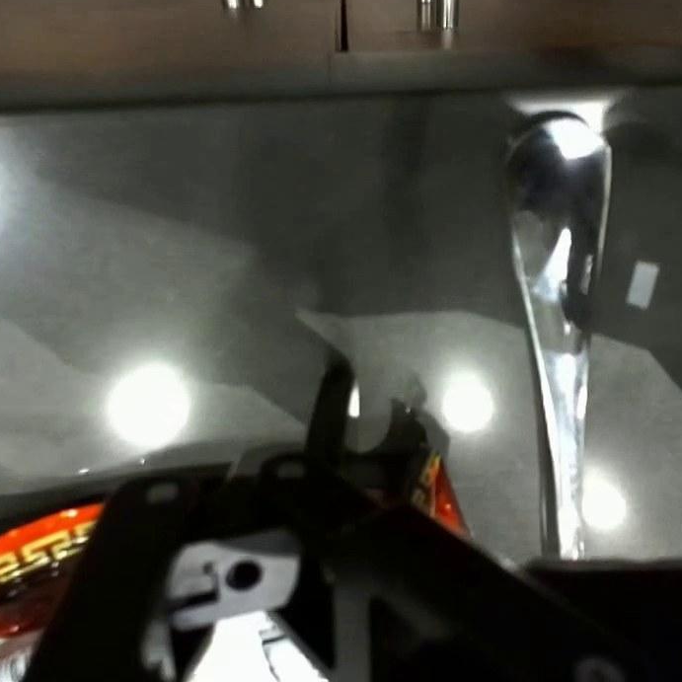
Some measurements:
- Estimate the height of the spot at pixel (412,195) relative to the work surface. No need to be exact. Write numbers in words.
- Zero centimetres.
